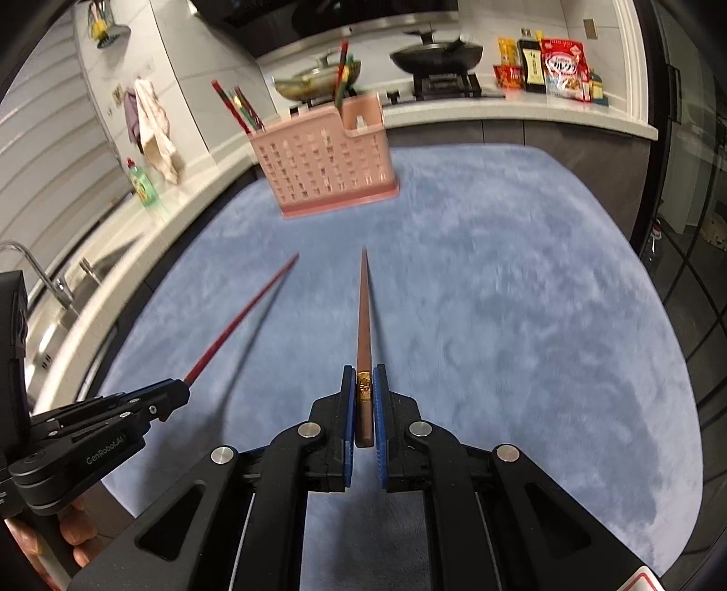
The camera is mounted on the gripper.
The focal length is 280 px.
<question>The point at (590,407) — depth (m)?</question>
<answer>I'd say 0.138 m.</answer>
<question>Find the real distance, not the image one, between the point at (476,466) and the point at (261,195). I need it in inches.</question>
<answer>23.1 in</answer>
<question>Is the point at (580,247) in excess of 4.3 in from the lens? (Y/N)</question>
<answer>Y.</answer>
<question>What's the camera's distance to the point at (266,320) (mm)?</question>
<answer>Maybe 268 mm.</answer>
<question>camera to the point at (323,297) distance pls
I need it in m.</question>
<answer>Looks like 0.269 m.</answer>
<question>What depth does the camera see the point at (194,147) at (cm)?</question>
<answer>The camera is 69.8 cm from the point at (194,147).</answer>
